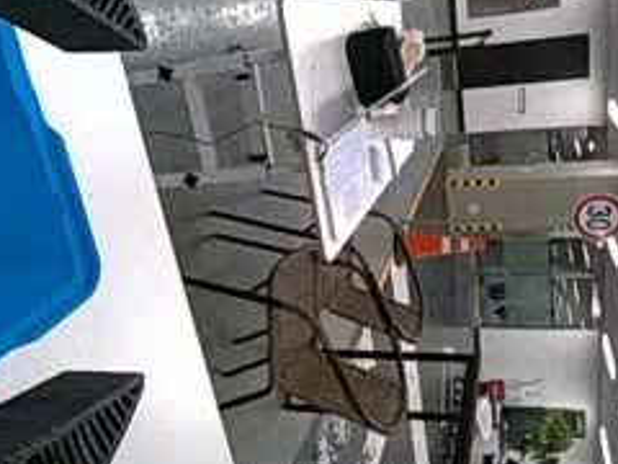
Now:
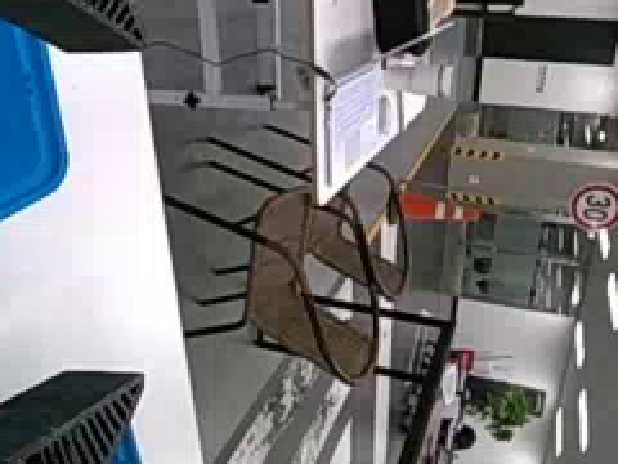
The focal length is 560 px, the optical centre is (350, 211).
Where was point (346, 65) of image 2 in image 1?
[332, 125]
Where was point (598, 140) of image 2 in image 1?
[588, 150]
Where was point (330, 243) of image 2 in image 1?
[343, 295]
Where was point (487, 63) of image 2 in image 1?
[467, 94]
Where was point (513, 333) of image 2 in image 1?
[540, 356]
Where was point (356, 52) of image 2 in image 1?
[340, 111]
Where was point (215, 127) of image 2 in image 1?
[215, 201]
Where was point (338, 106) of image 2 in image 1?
[331, 164]
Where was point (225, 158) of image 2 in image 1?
[229, 229]
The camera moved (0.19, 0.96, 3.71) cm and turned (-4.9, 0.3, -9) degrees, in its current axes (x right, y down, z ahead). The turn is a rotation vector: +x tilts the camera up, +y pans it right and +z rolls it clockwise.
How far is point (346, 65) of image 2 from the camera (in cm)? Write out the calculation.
In image 1: (332, 125)
Lens distortion: small
Corrected for the turn = (332, 125) rotated by (4.9, -0.3, 9) degrees = (346, 73)
Shift in y = 73 - 65 = 8 px, too small to triangulate
Depth by eye: about 131.9 cm
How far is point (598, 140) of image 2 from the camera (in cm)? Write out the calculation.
In image 1: (588, 150)
Lens distortion: small
Corrected for the turn = (588, 150) rotated by (4.9, -0.3, 9) degrees = (597, 140)
Shift in x = 597 - 598 = -1 px, too small to triangulate
Depth by eye: about 1000.7 cm
